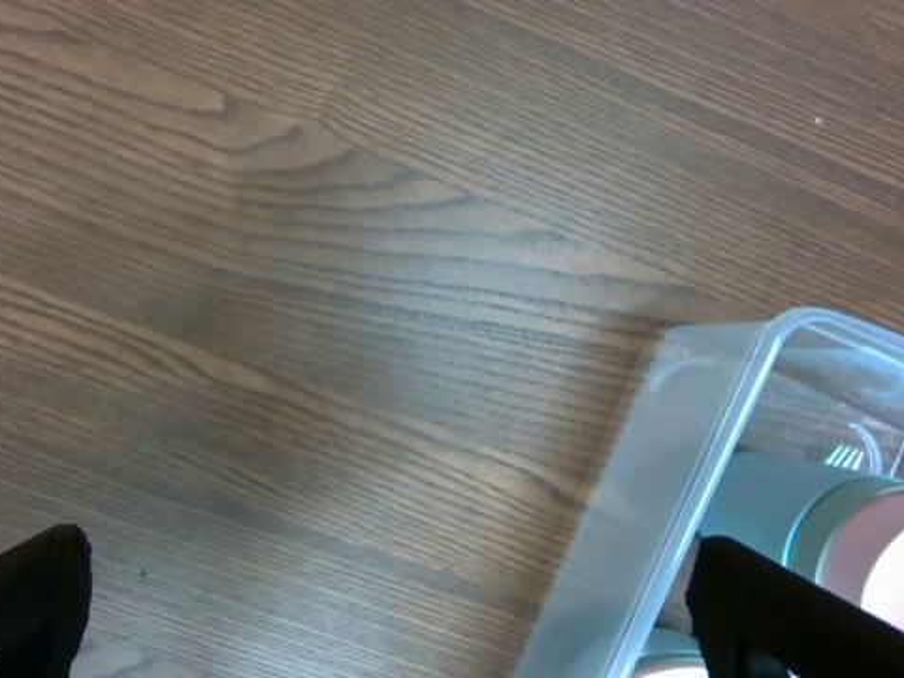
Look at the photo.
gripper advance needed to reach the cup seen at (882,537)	92 mm
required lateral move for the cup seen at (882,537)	right
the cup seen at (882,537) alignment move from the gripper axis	173 mm right, 85 mm down
